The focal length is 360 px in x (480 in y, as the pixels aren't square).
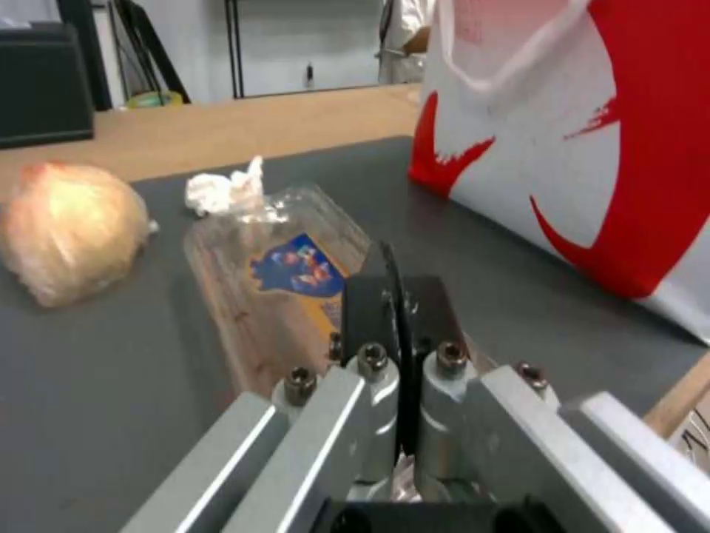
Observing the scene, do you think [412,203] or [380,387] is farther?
[412,203]

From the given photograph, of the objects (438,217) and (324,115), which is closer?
(438,217)

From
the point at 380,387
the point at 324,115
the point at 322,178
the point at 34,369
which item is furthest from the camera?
the point at 324,115

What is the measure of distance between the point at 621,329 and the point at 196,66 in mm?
2920

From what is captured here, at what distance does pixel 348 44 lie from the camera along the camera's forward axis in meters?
3.24

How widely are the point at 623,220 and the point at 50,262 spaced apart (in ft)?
1.22

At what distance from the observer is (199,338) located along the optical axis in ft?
0.73

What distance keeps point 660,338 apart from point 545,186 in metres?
0.11

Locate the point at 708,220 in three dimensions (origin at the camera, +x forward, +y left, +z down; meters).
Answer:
(0.216, -0.215, -0.020)

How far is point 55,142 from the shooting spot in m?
0.44

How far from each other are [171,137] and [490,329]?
44.7 centimetres

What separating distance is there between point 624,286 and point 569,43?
0.14 m

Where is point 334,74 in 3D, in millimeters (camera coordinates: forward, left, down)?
(3268, 167, -1298)

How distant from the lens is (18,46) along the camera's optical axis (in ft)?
1.31

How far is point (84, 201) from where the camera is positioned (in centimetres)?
23.8

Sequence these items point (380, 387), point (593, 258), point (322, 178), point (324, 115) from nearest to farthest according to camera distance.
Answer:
point (380, 387) → point (593, 258) → point (322, 178) → point (324, 115)

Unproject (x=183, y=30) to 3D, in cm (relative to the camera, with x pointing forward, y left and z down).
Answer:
(248.2, 117.6, -121.6)

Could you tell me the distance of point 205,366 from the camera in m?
0.21

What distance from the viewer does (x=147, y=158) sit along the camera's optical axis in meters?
0.43

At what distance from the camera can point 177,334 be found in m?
0.23

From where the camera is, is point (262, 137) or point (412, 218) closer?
point (412, 218)

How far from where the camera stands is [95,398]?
0.19m

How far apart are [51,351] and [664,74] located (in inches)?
14.62
